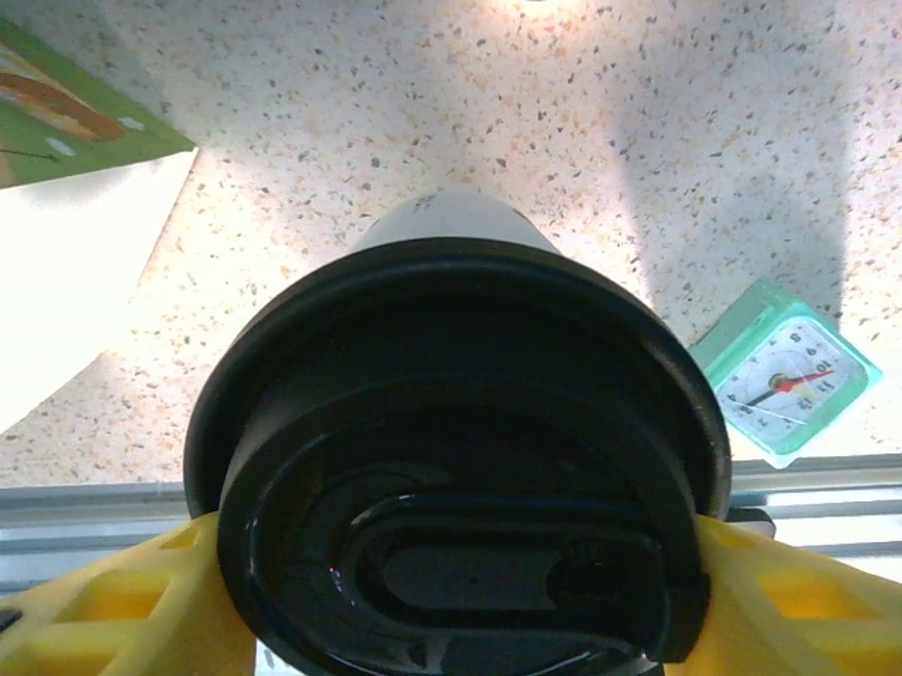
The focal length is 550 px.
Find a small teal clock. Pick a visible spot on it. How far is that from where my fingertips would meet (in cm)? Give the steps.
Where the fingertips would meet: at (461, 548), depth ≈ 9.3 cm
Small teal clock: at (784, 373), depth ≈ 23.4 cm
Forward = object depth − fingertip depth = 23.4 − 9.3 = 14.1 cm
Right of the fingertips ≈ 14.0 cm
Down from the fingertips ≈ -2.2 cm
Straight-line distance = √(forward² + right² + down²) = √(14.1² + 14.0² + (-2.2)²) = 20.0 cm
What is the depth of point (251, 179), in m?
0.22
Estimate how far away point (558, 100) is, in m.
0.21
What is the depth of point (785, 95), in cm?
21.2
